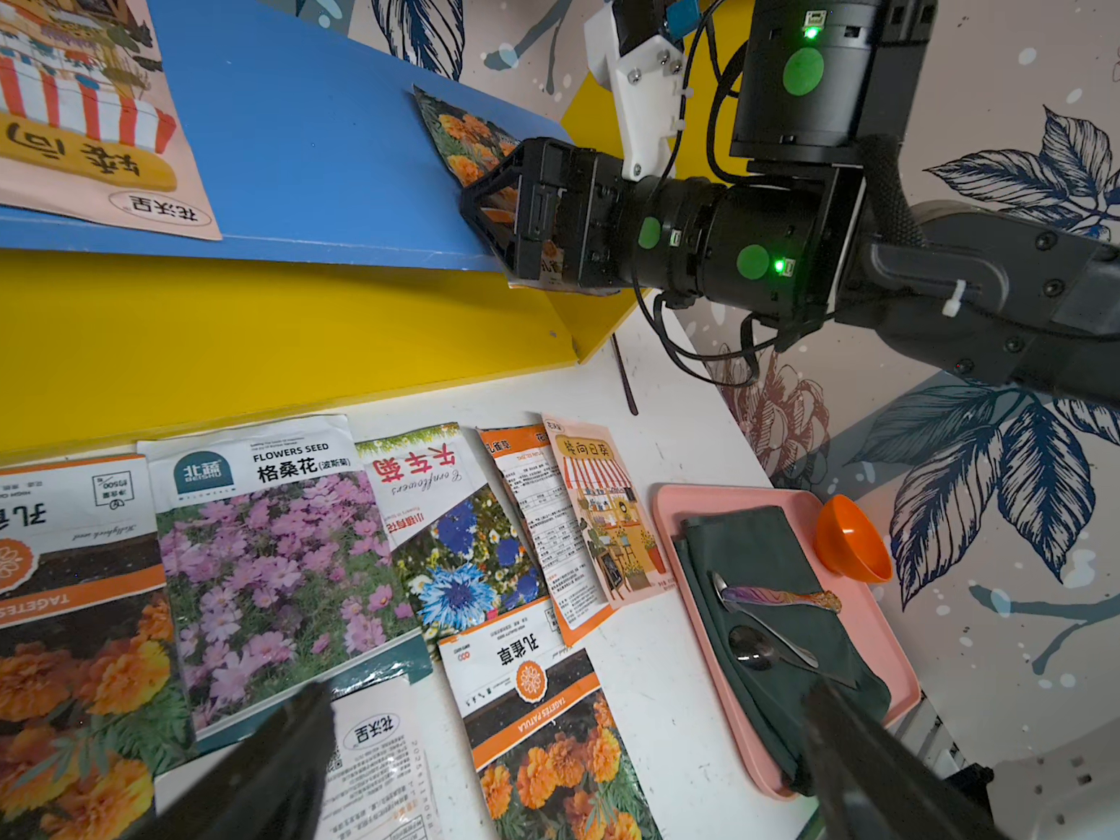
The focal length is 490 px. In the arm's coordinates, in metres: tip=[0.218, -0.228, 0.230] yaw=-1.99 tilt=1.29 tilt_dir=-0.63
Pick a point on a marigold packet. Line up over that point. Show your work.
Marigold packet: at (37, 708)
Where the gripper would land: (299, 822)
Offset right in the picture ≈ -0.111 m
Offset up in the picture ≈ 0.028 m
Picture right, in the arm's axes = (cos(yaw), sin(yaw)) = (cos(-1.99), sin(-1.99)) = (-0.407, -0.913)
Picture up, in the arm's axes = (-sin(yaw), cos(yaw)) = (0.913, -0.407)
Move = offset right × picture right + offset up × picture up = -0.111 × (-0.407, -0.913) + 0.028 × (0.913, -0.407) = (0.071, 0.090) m
Target = tip + move = (0.218, -0.228) + (0.071, 0.090) = (0.289, -0.138) m
Distance to move = √(0.071² + 0.090²) = 0.115 m
Lined up to begin with (within 0.02 m)? 0.115 ≥ 0.02, so no
